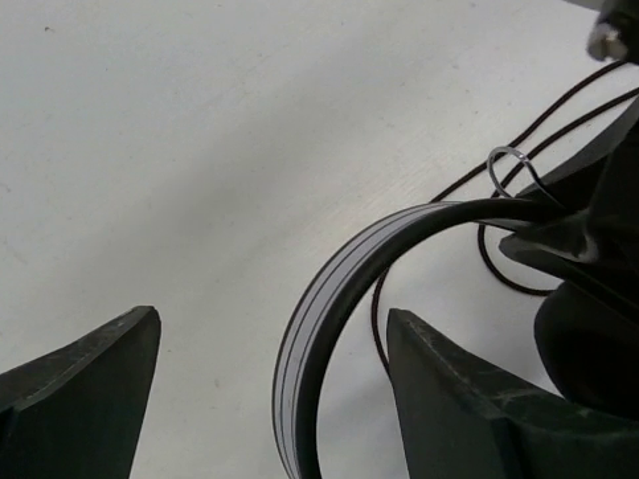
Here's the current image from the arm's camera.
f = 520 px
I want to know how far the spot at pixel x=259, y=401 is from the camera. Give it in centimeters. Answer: Approx. 38.8 centimeters.
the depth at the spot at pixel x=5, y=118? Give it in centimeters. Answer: Approx. 43.0 centimeters.
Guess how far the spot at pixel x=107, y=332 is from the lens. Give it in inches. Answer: Approx. 4.6 inches.
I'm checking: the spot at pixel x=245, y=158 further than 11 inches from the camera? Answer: Yes.
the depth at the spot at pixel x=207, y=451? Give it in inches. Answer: Approx. 15.2 inches.
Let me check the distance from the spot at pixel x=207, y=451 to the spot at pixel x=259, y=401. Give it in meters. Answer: Approx. 0.057 meters.
